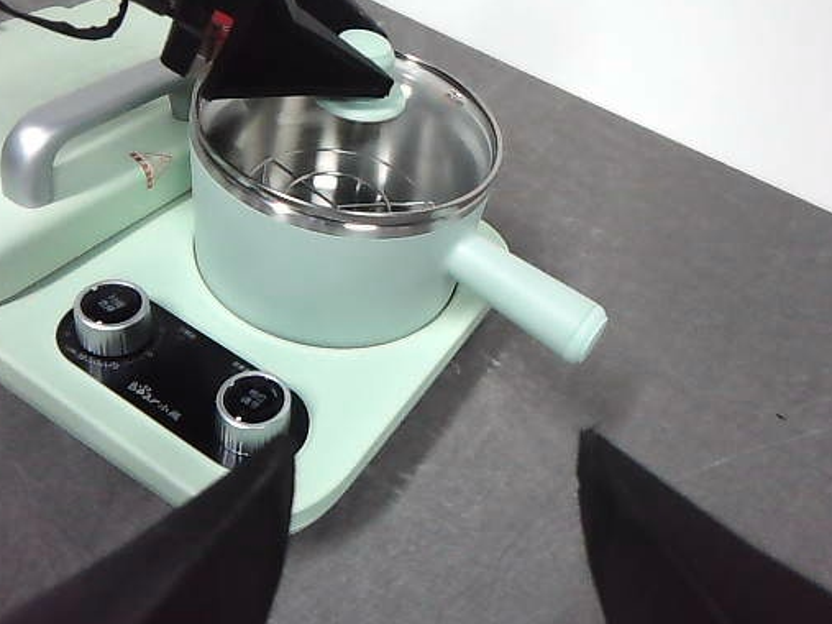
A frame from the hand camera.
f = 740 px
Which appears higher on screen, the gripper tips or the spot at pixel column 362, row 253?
In the photo, the spot at pixel column 362, row 253 appears higher than the gripper tips.
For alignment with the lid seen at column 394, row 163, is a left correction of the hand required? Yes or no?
yes
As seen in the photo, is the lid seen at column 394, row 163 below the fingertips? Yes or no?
No.
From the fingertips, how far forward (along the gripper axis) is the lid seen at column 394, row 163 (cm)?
Roughly 31.3 centimetres ahead of the tips.
